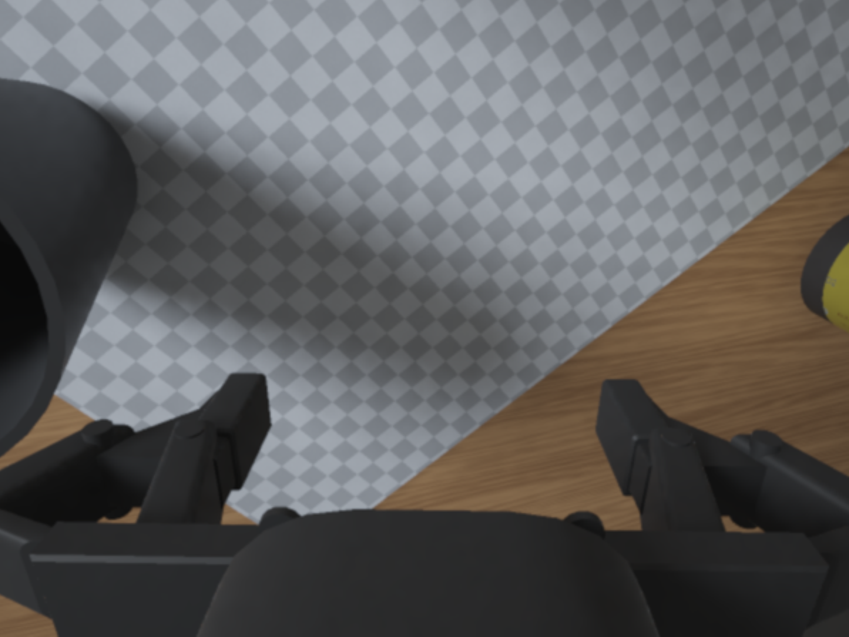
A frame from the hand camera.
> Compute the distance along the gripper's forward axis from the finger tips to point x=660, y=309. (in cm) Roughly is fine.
About 17 cm.
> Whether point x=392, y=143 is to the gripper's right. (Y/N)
N.
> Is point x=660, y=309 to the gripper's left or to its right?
Right.
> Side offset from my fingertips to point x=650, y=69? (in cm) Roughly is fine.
9 cm right.
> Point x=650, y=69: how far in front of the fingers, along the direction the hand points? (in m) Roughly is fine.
About 0.15 m.
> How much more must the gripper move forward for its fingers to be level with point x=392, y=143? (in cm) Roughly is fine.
About 13 cm.
